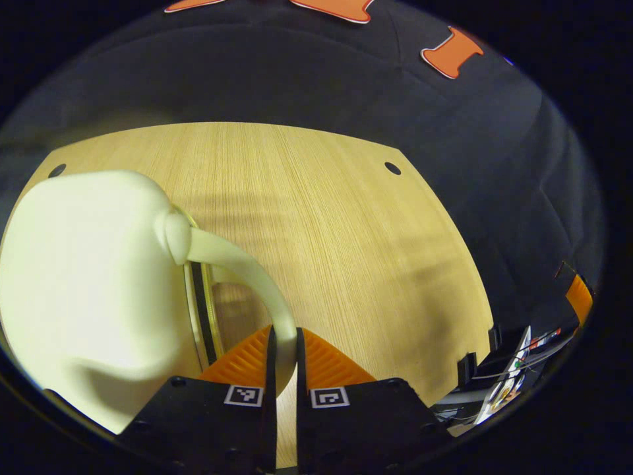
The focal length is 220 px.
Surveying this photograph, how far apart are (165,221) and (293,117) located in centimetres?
48.7

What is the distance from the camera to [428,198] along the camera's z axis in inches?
22.33

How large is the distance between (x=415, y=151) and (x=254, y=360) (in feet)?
2.796

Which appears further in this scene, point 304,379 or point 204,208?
point 204,208

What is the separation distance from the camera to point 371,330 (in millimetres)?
276

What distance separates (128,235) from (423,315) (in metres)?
0.423

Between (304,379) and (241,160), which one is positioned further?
(241,160)

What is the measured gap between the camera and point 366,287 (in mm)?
314

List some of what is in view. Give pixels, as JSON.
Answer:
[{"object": "suitcase", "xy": [90, 290]}]

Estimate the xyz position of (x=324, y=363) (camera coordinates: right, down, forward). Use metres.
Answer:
(0.007, 0.077, 0.096)

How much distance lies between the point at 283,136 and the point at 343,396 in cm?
55.5

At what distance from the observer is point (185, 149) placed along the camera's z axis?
13.40 inches

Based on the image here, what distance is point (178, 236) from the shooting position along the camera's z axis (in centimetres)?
10.4

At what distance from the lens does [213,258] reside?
0.391ft

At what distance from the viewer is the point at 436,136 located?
1.982 feet

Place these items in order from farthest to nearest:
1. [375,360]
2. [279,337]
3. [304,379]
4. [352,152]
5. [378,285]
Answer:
[352,152]
[378,285]
[375,360]
[279,337]
[304,379]

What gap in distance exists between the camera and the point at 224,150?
14.83 inches

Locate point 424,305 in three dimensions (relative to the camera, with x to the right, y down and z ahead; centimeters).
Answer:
(20.6, 13.9, 34.0)
